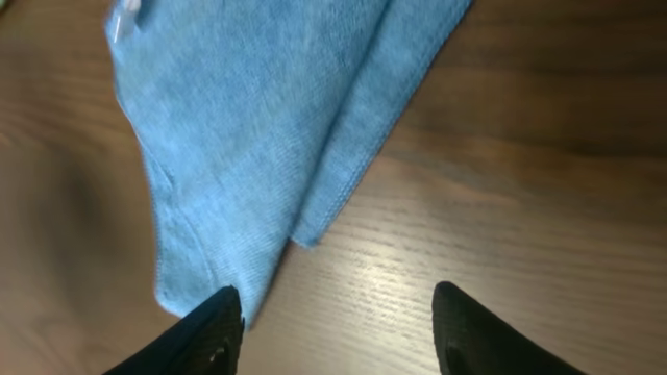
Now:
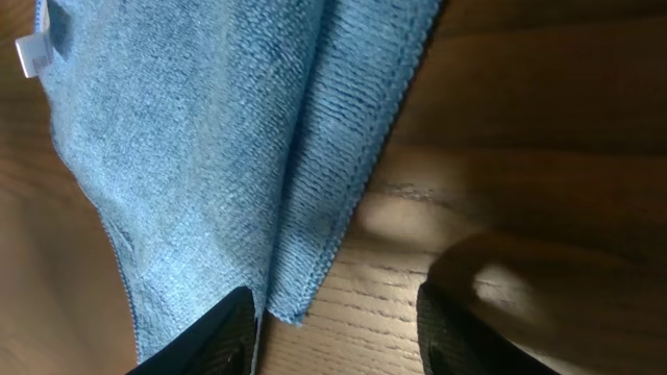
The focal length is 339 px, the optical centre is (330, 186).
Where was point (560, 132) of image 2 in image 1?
[494, 129]
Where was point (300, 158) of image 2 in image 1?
[335, 129]
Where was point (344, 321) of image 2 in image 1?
[345, 247]
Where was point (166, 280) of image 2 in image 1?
[204, 215]
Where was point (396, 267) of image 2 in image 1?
[389, 207]
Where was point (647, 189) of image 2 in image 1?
[533, 163]
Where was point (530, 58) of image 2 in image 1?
[484, 86]
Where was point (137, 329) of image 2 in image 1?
[160, 259]
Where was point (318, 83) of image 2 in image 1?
[357, 81]
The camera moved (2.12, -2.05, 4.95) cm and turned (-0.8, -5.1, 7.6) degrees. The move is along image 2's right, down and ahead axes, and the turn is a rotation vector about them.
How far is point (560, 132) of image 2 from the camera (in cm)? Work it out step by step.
In image 1: (494, 129)
Lens distortion: small
With the camera's turn undone = (494, 129) rotated by (0.8, 5.1, -7.6) degrees = (524, 97)
Shift in x = 524 − 560 = -36 px
Pixels from centre = 524 − 330 = 194 px
Depth = (focal length × move right − pixels from centre × move ahead) ÷ shift = (339 × 2.12 − 194 × 4.95) ÷ (-36) = (718.68 − 960.3) ÷ (-36) = -241.62 ÷ (-36) = 6.7 cm
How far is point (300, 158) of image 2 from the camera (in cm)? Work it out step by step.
In image 1: (335, 129)
Lens distortion: small
With the camera's turn undone = (335, 129) rotated by (0.8, 5.1, -7.6) degrees = (357, 122)
Shift in x = 357 − 300 = 57 px
Pixels from centre = 357 − 330 = 27 px
Depth = (focal length × move right − pixels from centre × move ahead) ÷ shift = (339 × 2.12 − 27 × 4.95) ÷ 57 = (718.68 − 133.65) ÷ 57 = 585.03 ÷ 57 = 10.3 cm
